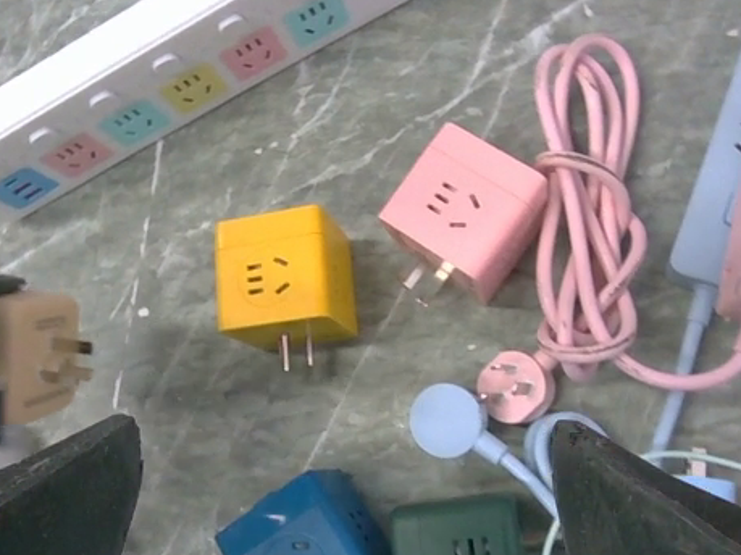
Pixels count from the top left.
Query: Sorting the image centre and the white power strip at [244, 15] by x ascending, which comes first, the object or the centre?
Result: The object.
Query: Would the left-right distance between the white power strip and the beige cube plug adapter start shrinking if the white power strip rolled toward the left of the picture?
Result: Yes.
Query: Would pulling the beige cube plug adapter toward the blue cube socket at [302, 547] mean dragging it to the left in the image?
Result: No.
